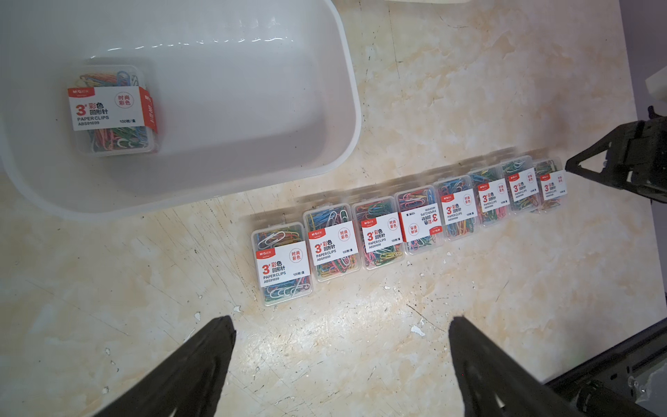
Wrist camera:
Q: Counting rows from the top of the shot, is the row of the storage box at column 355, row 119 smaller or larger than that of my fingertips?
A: Smaller
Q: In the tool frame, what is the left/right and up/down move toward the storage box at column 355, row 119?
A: Right by 0.018 m, up by 0.056 m
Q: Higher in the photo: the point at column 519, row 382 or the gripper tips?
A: The gripper tips
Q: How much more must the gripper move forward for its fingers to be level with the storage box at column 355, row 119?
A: About 0.150 m
